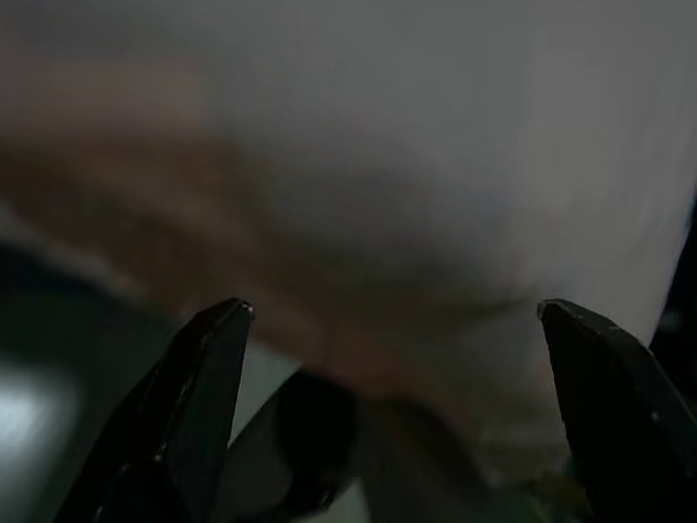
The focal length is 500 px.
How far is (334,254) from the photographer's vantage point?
95 millimetres

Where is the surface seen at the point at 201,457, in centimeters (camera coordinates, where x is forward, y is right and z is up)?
(8.0, -2.4, -3.2)

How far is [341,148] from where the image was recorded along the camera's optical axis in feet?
0.268

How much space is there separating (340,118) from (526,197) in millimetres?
39

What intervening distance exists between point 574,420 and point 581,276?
3.5 cm

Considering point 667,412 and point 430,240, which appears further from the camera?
point 430,240

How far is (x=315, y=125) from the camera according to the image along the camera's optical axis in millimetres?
81

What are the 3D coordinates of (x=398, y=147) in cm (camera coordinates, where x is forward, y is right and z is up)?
(8.1, 0.8, 1.9)

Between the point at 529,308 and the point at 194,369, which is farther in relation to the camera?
the point at 529,308

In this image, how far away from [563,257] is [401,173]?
0.045m

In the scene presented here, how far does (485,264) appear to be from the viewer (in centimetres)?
9.6

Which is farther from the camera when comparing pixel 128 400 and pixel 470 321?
pixel 470 321

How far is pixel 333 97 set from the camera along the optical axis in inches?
3.17

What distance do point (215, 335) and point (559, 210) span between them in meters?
0.071

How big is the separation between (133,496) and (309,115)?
0.061 meters

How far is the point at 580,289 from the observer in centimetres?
11.6

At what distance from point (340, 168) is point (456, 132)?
0.069 feet

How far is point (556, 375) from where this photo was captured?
96 mm

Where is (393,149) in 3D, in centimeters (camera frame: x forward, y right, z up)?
(8.1, 0.7, 1.8)

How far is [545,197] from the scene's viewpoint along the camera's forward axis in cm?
9.6

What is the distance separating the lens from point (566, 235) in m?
0.102
